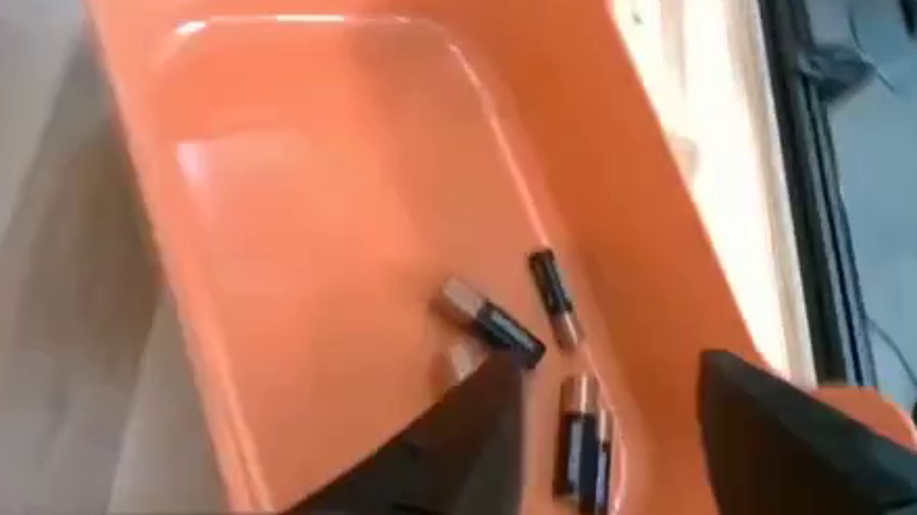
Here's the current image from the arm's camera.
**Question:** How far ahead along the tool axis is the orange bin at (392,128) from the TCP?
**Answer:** 0.184 m

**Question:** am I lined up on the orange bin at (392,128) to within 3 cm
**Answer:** nope

